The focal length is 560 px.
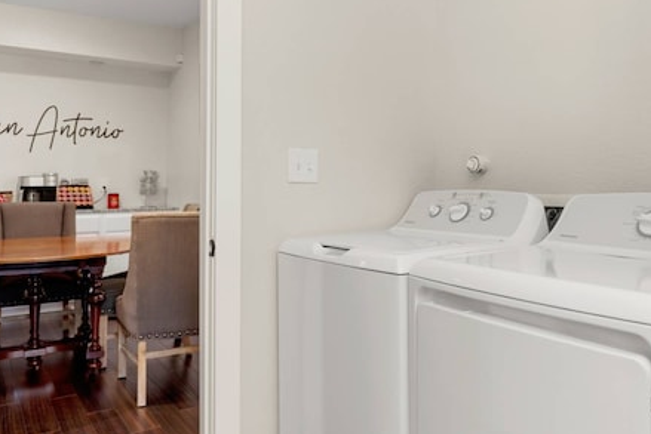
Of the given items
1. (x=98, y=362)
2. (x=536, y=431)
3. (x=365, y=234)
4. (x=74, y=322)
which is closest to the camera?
(x=536, y=431)

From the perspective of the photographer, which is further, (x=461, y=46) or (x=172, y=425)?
(x=172, y=425)

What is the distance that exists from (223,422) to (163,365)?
1.87m

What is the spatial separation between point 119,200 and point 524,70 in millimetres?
4479

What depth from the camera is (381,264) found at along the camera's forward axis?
1368mm

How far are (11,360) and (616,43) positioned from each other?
12.2 feet

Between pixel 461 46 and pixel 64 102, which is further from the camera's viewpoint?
pixel 64 102

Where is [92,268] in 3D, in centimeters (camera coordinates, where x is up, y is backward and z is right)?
(-29, -337, -133)

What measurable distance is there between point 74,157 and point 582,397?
5.13 meters

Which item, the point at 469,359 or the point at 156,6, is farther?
the point at 156,6

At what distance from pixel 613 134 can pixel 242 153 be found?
1.11 meters

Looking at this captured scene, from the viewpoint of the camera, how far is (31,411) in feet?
9.22

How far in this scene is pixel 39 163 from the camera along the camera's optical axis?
5.09 meters

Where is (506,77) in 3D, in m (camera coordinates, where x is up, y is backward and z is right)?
(0.48, -1.89, 0.63)

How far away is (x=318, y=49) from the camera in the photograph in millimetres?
1857

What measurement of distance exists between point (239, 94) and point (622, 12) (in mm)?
1147

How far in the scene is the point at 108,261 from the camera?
16.5 ft

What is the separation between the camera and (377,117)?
2003 mm

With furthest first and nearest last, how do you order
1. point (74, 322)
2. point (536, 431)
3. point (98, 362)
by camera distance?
point (74, 322)
point (98, 362)
point (536, 431)

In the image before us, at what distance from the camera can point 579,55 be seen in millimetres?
1663

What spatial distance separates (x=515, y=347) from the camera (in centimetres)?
104

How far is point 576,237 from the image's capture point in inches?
57.5

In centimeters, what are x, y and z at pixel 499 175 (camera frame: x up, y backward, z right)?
(15, -194, 61)
